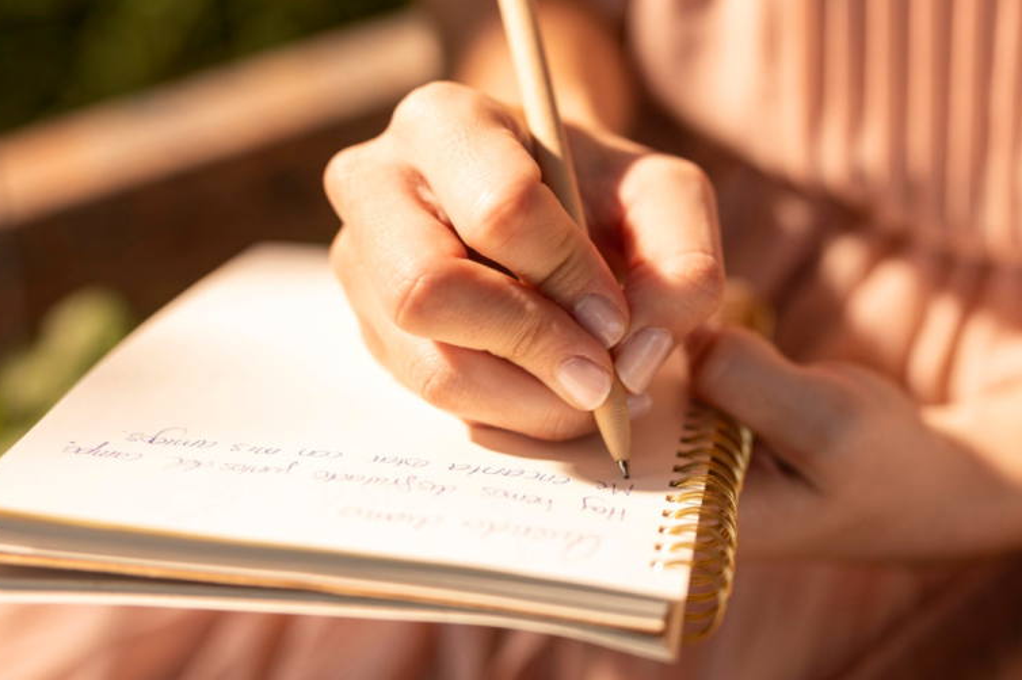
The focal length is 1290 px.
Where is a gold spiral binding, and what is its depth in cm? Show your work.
Pixel: (709, 493)
Endpoints: (687, 642), (738, 282)
Span in the image = sqrt((738 - 687)**2 + (642 - 282)**2) = 364 px
Physical span ~ 7.8 cm
Depth = focal length * physical span / span in the image = 1290 * 7.8 / 364 = 27.6 cm
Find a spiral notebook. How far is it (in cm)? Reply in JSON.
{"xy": [346, 485], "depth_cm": 26.5}
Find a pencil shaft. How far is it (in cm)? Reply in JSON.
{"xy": [545, 115], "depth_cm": 28.4}
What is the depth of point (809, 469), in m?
0.311
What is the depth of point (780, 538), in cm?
31.1
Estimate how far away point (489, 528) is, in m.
0.253
